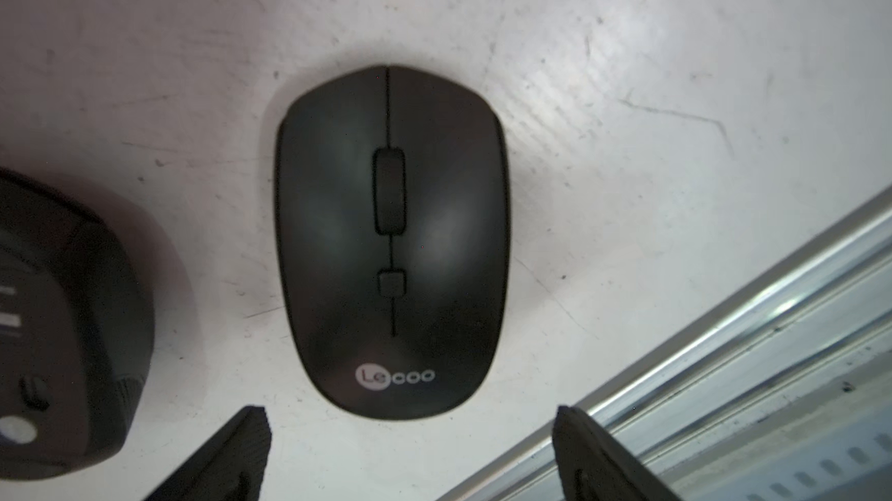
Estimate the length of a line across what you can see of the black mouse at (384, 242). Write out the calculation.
Physical size ≈ 5.5 cm
Edges: (277, 242), (509, 242)
Size in the image = 509 - 277 = 232 px
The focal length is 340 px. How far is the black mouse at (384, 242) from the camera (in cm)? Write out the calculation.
Distance from the camera = focal length · physical size / size in the image = 340 · 5.5 / 232 = 8.1 cm
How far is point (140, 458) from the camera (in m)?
0.158
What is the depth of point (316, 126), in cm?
7.5
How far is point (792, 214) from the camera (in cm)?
10.1
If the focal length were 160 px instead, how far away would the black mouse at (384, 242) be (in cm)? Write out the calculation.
Distance from the camera = focal length · physical size / size in the image = 160 · 5.5 / 232 = 3.8 cm
